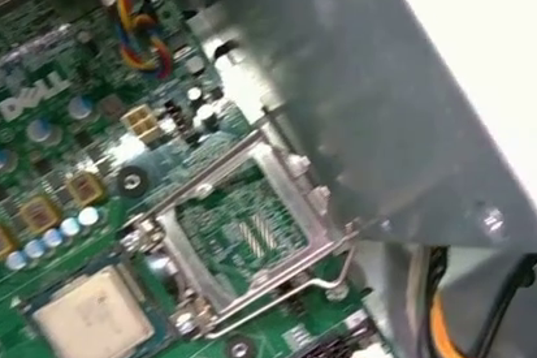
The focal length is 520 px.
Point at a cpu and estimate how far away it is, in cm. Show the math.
Pixel: (94, 323)
Edge pixels: (53, 349), (134, 297)
Span in pixels = √((134 - 53)² + (349 - 297)²) = 96 px
Physical span ≈ 3.4 cm
Depth = focal length · physical span / span in pixels = 520 · 3.4 / 96 = 18.4 cm
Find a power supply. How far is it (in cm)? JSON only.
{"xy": [519, 55], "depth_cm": 5.9}
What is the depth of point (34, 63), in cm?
19.0
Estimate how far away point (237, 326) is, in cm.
19.5
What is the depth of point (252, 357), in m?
0.195
